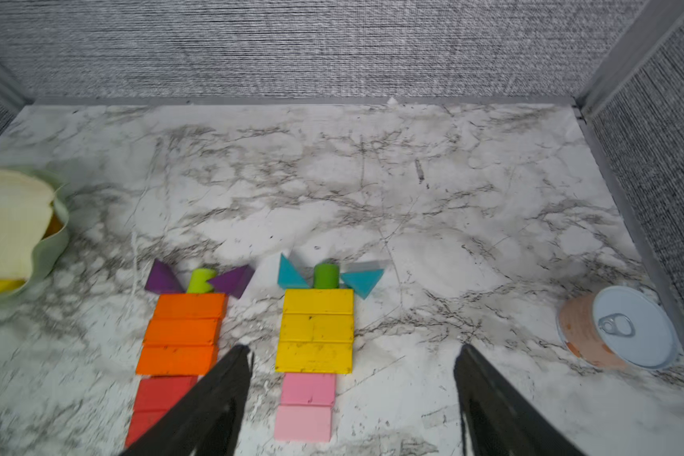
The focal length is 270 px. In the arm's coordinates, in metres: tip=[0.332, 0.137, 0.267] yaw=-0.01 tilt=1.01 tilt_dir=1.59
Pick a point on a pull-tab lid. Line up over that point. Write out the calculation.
Pull-tab lid: at (617, 330)
Where the gripper would land: (365, 379)
Offset right in the picture: about 0.260 m
Offset up in the picture: about 0.044 m
Picture right, in the arm's axes = (cos(yaw), sin(yaw)) = (cos(-0.01), sin(-0.01)) = (1.000, -0.010)
Picture up, in the arm's axes = (-sin(yaw), cos(yaw)) = (0.010, 1.000)
Move = offset right * picture right + offset up * picture up = 0.260 * (1.000, -0.010) + 0.044 * (0.010, 1.000) = (0.260, 0.041) m
Target = tip + move = (0.332, 0.137) + (0.260, 0.041) = (0.592, 0.178) m
Distance to move = sqrt(0.260^2 + 0.041^2) = 0.263 m
Lined up already (within 0.02 m)? 0.263 >= 0.02, so no
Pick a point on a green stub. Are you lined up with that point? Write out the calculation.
Green stub: at (326, 275)
Where the gripper would land: (365, 379)
Offset right in the picture: about -0.051 m
Offset up in the picture: about 0.111 m
Picture right, in the arm's axes = (cos(yaw), sin(yaw)) = (cos(-0.01), sin(-0.01)) = (1.000, -0.010)
Picture up, in the arm's axes = (-sin(yaw), cos(yaw)) = (0.010, 1.000)
Move = offset right * picture right + offset up * picture up = -0.051 * (1.000, -0.010) + 0.111 * (0.010, 1.000) = (-0.050, 0.112) m
Target = tip + move = (0.332, 0.137) + (-0.050, 0.112) = (0.282, 0.249) m
Distance to move = sqrt((-0.050)^2 + 0.112^2) = 0.123 m
Lined up (within 0.02 m)? 0.123 >= 0.02, so no
